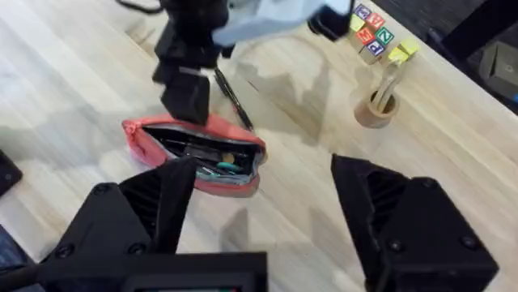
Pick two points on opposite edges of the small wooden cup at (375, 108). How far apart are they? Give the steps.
Actual size ≈ 5.7 cm
Opposite edges: (363, 99), (390, 120)
Size in the image = √((390 - 363)² + (120 - 99)²) = 34 px
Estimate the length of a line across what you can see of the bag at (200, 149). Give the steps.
Actual size ≈ 20.1 cm
Opposite edges: (137, 119), (258, 176)
Size in the image = √((258 - 137)² + (176 - 119)²) = 134 px
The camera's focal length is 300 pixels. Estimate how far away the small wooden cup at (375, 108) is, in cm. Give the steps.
Depth = focal length · actual size / size in the image = 300 · 5.7 / 34 = 50.3 cm
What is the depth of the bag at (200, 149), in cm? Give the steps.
Depth = focal length · actual size / size in the image = 300 · 20.1 / 134 = 45.0 cm
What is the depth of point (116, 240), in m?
0.114
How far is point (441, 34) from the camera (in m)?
1.558
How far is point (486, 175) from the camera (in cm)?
54.0
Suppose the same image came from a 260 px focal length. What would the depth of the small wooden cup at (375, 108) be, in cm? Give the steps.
Depth = focal length · actual size / size in the image = 260 · 5.7 / 34 = 43.6 cm
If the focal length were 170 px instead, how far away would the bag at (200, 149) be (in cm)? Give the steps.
Depth = focal length · actual size / size in the image = 170 · 20.1 / 134 = 25.5 cm
